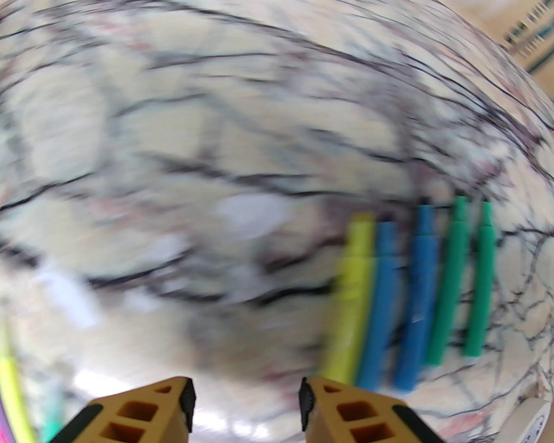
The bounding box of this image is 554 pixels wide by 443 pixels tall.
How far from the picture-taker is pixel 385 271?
13.9 centimetres

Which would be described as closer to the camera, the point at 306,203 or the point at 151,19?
the point at 306,203

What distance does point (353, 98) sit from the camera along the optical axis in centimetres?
17.1

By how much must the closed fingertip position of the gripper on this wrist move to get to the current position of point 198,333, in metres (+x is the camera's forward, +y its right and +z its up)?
(0.049, -0.028, -0.006)

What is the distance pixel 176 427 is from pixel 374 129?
0.186 meters

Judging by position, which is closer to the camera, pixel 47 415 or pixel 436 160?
pixel 47 415

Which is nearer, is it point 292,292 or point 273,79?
point 292,292

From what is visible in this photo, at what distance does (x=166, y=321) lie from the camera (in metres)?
0.139

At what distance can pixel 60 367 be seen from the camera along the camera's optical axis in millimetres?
127

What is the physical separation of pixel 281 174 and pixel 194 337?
98 millimetres

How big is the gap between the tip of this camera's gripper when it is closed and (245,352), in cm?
5.2

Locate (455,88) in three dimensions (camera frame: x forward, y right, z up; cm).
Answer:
(18.7, 18.7, 12.3)

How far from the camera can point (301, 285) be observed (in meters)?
0.147

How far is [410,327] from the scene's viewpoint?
135 mm

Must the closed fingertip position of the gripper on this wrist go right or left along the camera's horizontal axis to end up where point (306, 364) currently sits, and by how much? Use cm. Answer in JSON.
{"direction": "right", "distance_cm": 2.8}

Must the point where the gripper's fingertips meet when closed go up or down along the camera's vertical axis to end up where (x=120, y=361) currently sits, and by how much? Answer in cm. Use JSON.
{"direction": "down", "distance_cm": 2.6}

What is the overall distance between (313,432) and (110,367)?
114 mm

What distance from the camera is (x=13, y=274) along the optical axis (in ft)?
0.440

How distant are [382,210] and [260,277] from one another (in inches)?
3.21

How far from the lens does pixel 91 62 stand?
0.165 m

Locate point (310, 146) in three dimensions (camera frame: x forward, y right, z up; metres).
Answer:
(0.162, 0.035, 0.045)

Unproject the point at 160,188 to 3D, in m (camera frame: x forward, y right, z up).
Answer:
(0.151, -0.048, 0.019)

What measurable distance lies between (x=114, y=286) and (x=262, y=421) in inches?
4.30

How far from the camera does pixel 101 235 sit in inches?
5.67

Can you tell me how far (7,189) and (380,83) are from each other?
27.6 centimetres
